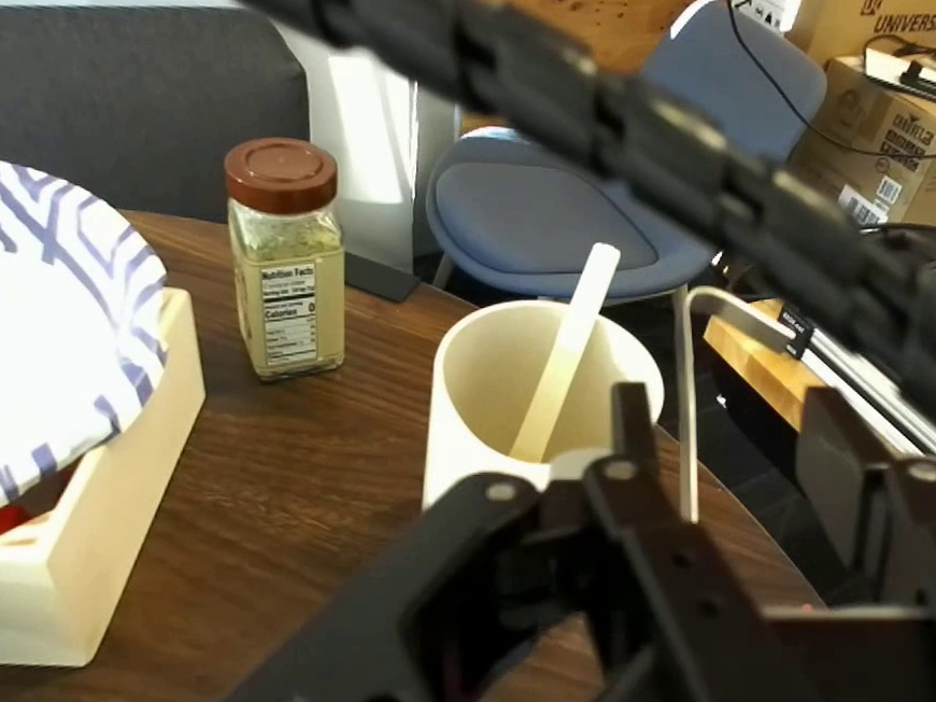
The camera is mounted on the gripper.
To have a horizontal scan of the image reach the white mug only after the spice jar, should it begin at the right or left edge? left
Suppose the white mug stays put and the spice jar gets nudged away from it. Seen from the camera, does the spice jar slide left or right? left
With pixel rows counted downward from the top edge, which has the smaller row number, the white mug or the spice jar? the spice jar
